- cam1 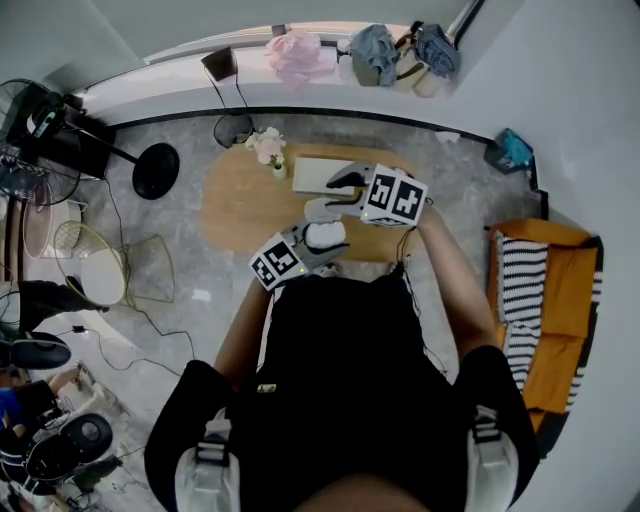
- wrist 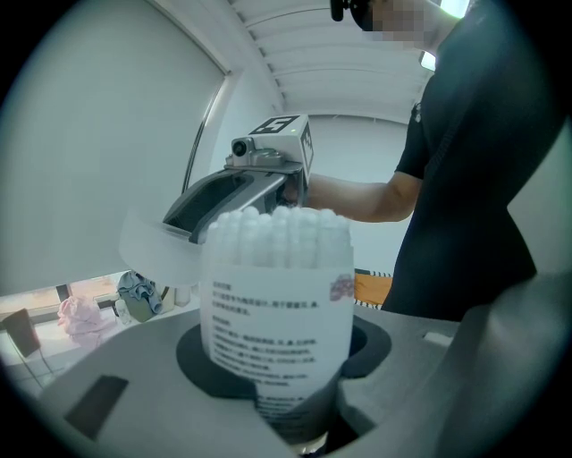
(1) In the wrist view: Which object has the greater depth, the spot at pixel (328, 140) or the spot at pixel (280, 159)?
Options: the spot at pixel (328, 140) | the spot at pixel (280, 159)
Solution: the spot at pixel (328, 140)
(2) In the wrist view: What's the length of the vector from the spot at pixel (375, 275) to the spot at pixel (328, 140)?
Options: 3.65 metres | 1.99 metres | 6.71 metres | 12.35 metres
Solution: 1.99 metres
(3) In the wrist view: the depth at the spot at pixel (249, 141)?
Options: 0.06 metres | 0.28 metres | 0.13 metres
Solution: 0.13 metres
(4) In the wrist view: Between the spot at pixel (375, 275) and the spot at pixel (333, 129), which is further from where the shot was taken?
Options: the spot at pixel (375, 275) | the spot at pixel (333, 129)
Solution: the spot at pixel (333, 129)
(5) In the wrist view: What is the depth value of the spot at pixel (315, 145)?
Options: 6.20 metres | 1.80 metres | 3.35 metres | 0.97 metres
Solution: 1.80 metres
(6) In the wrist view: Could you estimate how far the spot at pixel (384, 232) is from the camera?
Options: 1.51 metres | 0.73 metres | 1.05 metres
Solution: 1.51 metres
